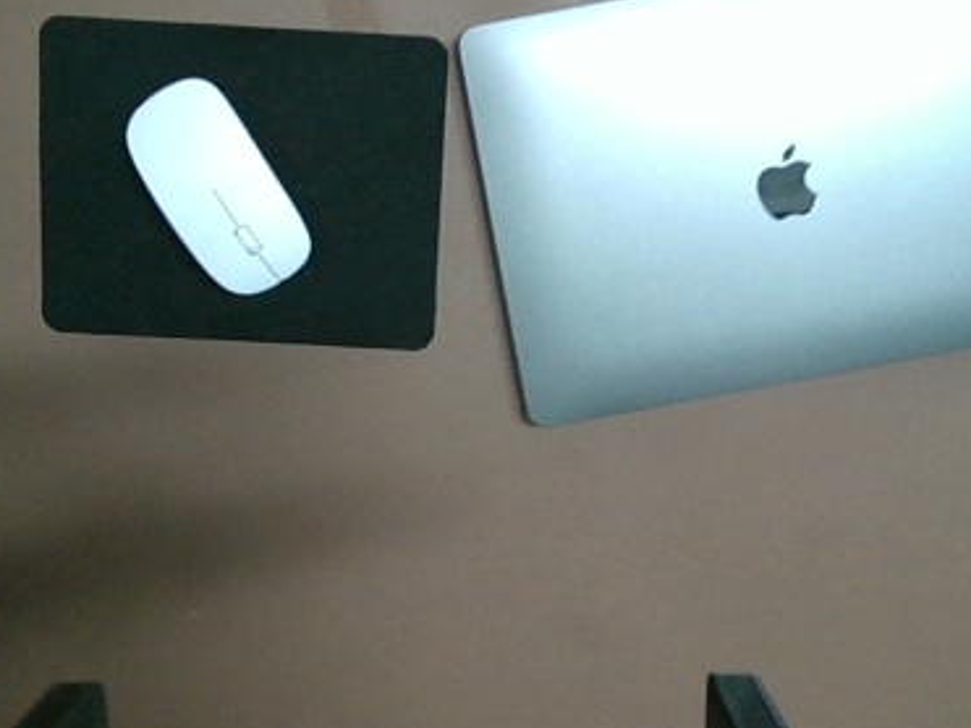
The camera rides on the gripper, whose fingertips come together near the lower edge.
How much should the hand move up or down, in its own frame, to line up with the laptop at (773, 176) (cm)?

up 10.3 cm

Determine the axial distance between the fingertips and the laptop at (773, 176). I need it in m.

approximately 0.369 m

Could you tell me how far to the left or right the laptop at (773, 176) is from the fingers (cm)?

right 16.3 cm

